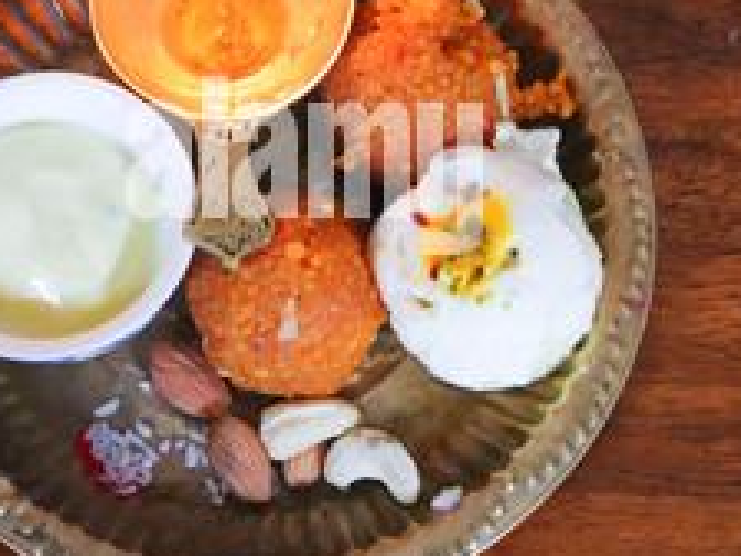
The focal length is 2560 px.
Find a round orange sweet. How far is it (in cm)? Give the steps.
Location: (289, 309)
Opposite edges: (206, 349), (368, 273)
Apparent size = √((368 − 206)² + (349 − 273)²) = 179 px
True size ≈ 4.6 cm
Distance from the camera = focal length × true size ÷ apparent size = 2560 × 4.6 ÷ 179 = 65.8 cm
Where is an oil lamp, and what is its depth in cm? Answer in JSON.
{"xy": [223, 18], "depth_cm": 67.3}
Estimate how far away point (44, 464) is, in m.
0.679
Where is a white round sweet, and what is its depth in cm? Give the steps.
Location: (487, 263)
Opposite edges: (478, 388), (504, 127)
Apparent size = √((504 − 478)² + (388 − 127)²) = 262 px
True size ≈ 6.7 cm
Distance from the camera = focal length × true size ÷ apparent size = 2560 × 6.7 ÷ 262 = 65.5 cm
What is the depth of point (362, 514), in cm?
67.7
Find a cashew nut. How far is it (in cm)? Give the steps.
Location: (302, 425)
Opposite edges: (262, 438), (358, 412)
Apparent size = √((358 − 262)² + (438 − 412)²) = 99 px
True size ≈ 2.6 cm
Distance from the camera = focal length × true size ÷ apparent size = 2560 × 2.6 ÷ 99 = 67.2 cm
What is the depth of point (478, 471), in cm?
67.6
